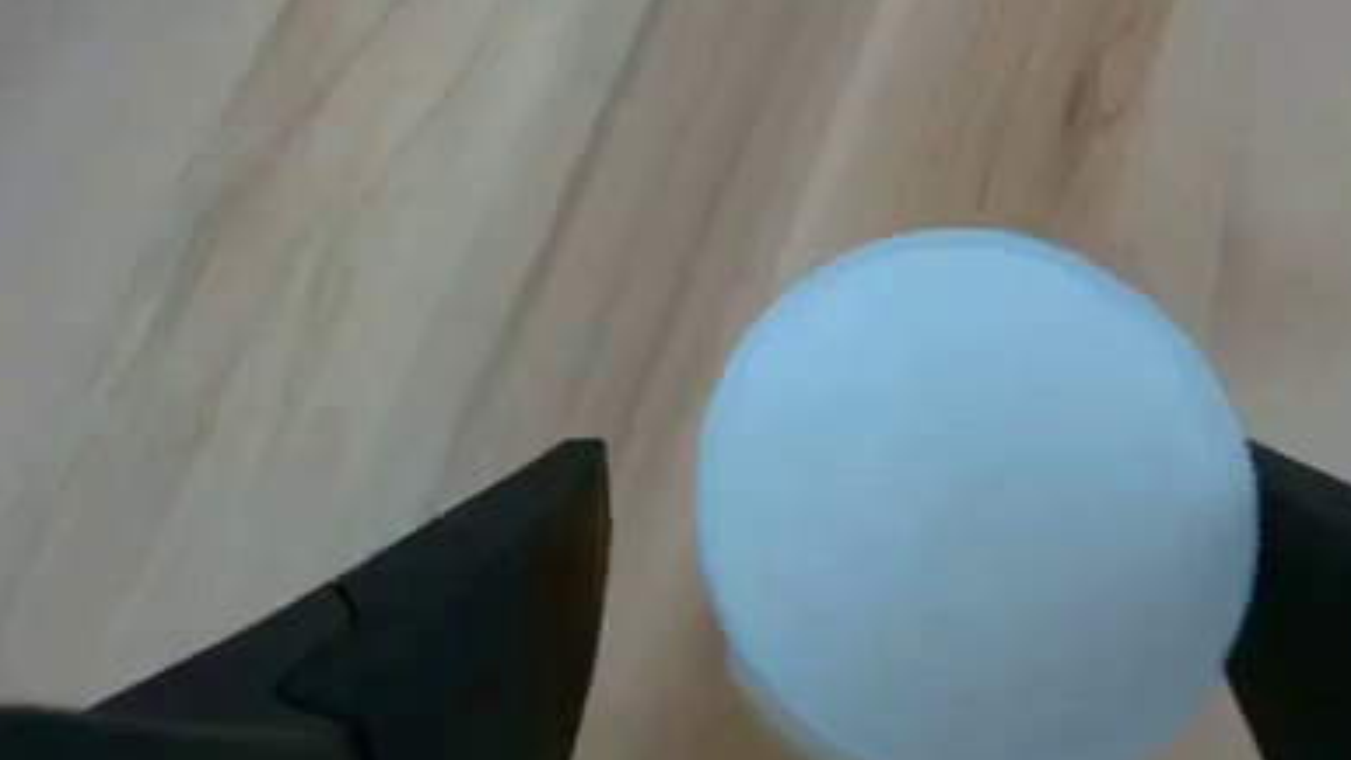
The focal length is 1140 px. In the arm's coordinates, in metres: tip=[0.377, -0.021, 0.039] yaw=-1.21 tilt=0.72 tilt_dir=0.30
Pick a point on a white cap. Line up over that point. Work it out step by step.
White cap: pixel (974, 509)
Where the gripper would land: (896, 488)
Gap right in the image ≈ 0.003 m
Gap up in the image ≈ -0.006 m
Image right, in the arm's axes = (cos(yaw), sin(yaw)) = (cos(-1.21), sin(-1.21)) = (0.353, -0.936)
Image up, in the arm's axes = (-sin(yaw), cos(yaw)) = (0.936, 0.353)
Move = gap right · image right + gap up · image up = 0.003 · (0.353, -0.936) + (-0.006) · (0.936, 0.353) = (-0.005, -0.005) m
Goal = tip + move = (0.377, -0.021) + (-0.005, -0.005) = (0.372, -0.026) m
Length of the move = √((-0.005)² + (-0.005)²) = 0.007 m
Lined up before moving (within 0.02 m)? 0.007 < 0.02, so yes
